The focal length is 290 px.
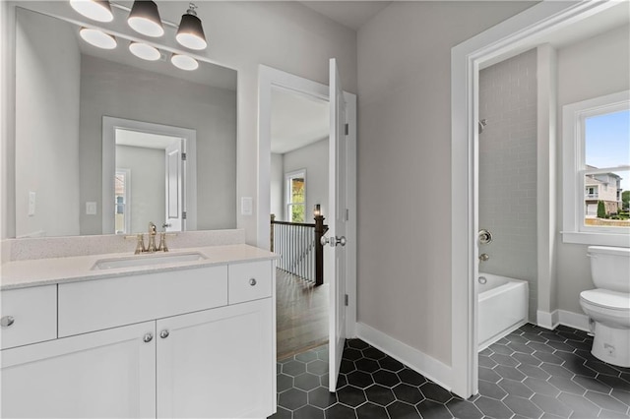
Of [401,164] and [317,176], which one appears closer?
[401,164]

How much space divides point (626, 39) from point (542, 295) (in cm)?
227

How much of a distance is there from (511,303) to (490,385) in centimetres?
102

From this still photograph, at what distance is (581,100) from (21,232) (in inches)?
162

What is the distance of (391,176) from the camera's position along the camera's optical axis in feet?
7.32

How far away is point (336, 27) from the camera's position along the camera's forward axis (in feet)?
7.93

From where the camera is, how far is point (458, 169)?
1.75 metres

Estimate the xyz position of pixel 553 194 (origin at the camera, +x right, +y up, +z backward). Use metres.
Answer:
(2.25, 0.14, -2.74)

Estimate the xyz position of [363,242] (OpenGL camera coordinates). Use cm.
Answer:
(42, -29, -251)

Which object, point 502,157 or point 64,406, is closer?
point 64,406

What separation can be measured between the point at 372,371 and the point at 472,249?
107 centimetres

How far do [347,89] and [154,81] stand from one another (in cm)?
149

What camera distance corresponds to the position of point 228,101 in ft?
6.31

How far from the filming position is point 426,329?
1.97 m

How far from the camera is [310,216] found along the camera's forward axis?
646cm

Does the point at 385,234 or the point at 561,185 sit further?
the point at 561,185

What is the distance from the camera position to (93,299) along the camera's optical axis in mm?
1059

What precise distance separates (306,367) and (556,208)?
8.93ft

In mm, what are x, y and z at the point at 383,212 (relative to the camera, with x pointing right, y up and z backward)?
(543, -27, -2305)

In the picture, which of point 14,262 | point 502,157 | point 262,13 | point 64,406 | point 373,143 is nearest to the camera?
point 64,406

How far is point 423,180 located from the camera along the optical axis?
6.50 ft

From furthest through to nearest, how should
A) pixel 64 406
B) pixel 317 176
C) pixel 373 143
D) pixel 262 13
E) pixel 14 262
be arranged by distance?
pixel 317 176 → pixel 373 143 → pixel 262 13 → pixel 14 262 → pixel 64 406

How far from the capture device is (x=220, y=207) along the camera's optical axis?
6.18 feet
